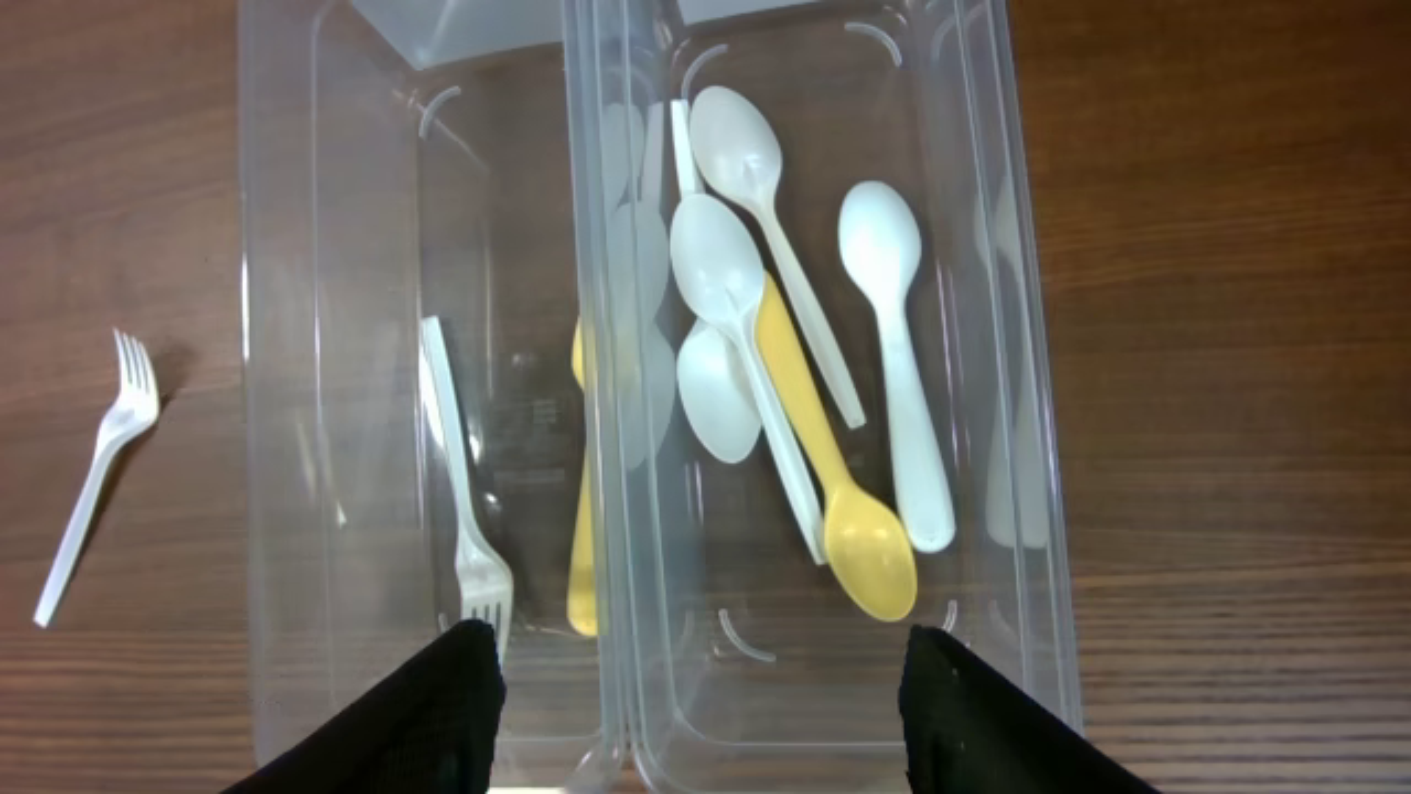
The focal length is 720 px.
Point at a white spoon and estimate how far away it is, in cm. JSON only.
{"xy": [878, 234], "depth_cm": 30.1}
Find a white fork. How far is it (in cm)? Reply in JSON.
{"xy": [128, 417], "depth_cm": 37.0}
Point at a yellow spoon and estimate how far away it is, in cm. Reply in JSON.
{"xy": [865, 537], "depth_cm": 29.1}
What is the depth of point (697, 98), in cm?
32.6
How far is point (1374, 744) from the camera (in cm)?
26.9
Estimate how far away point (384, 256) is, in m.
0.34
